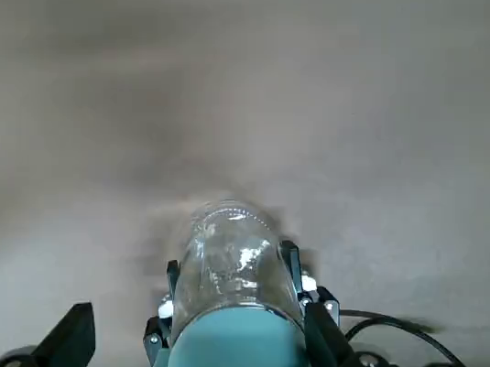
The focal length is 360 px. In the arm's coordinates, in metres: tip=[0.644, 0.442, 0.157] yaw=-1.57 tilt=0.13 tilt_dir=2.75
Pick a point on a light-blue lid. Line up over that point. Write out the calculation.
Light-blue lid: at (234, 354)
Spot straight below the gripper: (217, 216)
Offset right in the picture: about 0.015 m
Offset up in the picture: about -0.008 m
Picture right, in the arm's axes = (cos(yaw), sin(yaw)) = (cos(-1.57), sin(-1.57)) = (0.001, -1.000)
Picture up, in the arm's axes = (-sin(yaw), cos(yaw)) = (1.000, 0.001)
Move = offset right * picture right + offset up * picture up = 0.015 * (0.001, -1.000) + (-0.008) * (1.000, 0.001) = (-0.008, -0.015) m
Goal = tip + move = (0.644, 0.442) + (-0.008, -0.015) = (0.636, 0.427) m
Distance to move = sqrt((-0.008)^2 + (-0.015)^2) = 0.017 m
Lined up before moving (within 0.02 m)? 0.017 < 0.02, so yes
